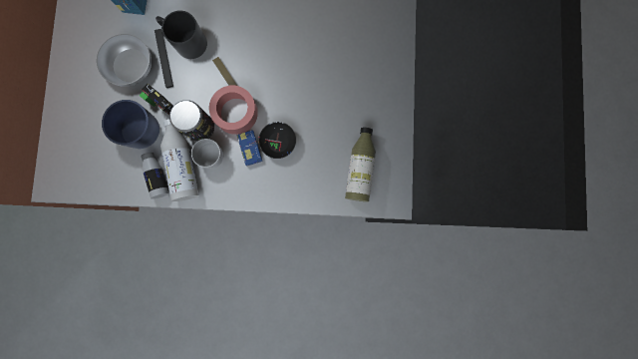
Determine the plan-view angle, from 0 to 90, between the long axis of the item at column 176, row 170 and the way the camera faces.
around 15°
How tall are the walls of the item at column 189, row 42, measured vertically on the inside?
around 8 cm
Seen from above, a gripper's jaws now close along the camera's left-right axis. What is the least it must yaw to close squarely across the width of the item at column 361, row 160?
around 7°
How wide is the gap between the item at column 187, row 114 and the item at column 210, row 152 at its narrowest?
around 1 cm
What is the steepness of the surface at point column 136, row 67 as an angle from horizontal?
around 0°
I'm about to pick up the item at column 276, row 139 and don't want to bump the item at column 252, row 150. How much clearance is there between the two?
around 1 cm
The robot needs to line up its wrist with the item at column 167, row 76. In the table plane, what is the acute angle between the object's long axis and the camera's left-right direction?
around 77°
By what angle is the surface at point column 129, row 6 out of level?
around 90°
